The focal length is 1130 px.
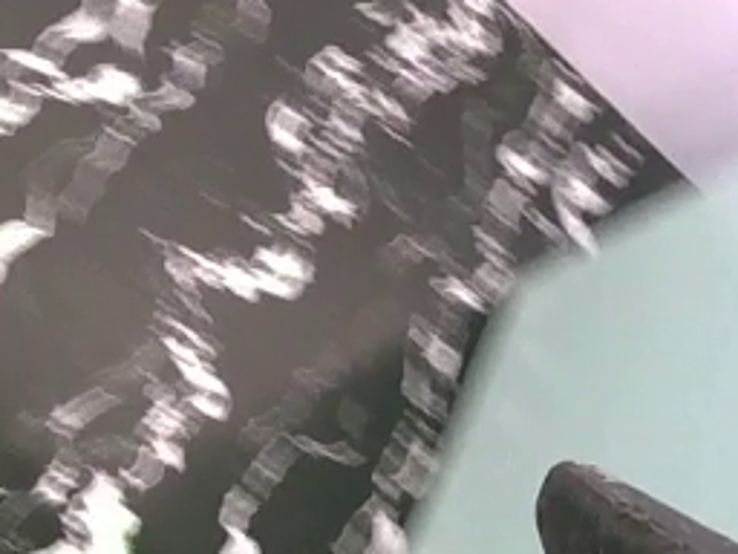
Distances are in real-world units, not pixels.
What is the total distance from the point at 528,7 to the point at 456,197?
0.16 metres

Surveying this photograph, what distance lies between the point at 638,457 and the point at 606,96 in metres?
0.34

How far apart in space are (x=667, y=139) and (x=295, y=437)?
36.0cm

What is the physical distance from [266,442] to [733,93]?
1.234 ft

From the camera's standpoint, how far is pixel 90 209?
44.6 cm

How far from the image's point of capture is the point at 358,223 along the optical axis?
0.53 m

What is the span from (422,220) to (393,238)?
0.078 feet

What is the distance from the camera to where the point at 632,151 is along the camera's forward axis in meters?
0.69

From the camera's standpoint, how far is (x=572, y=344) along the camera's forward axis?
0.50 metres

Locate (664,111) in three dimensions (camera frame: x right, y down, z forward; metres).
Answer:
(0.174, -0.098, 0.702)

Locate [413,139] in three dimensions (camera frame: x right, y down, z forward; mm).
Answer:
(21, -68, 578)

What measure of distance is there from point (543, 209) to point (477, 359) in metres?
0.11

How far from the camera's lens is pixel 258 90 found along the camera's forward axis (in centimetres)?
52.7

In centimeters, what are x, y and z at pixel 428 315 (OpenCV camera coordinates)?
(2.7, 1.9, 53.6)

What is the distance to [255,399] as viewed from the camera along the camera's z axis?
0.46 m

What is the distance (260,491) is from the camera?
0.44m

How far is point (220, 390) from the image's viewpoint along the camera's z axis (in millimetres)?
449

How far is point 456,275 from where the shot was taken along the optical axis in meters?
0.56
